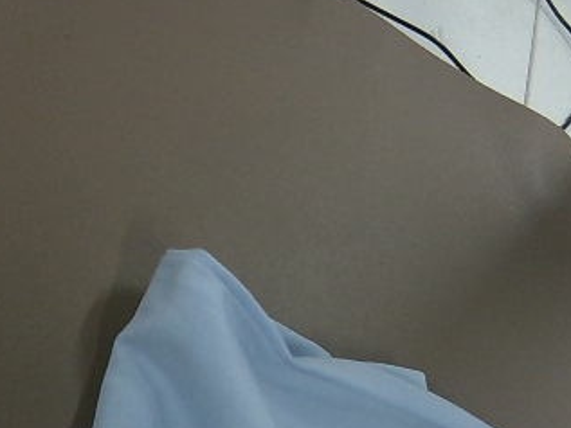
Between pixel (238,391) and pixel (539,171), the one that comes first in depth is pixel (238,391).
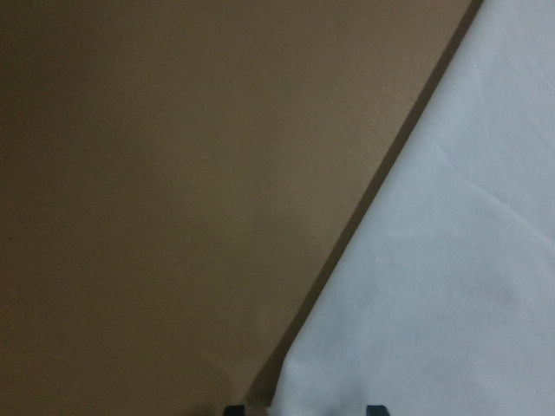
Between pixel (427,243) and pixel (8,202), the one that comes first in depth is pixel (8,202).
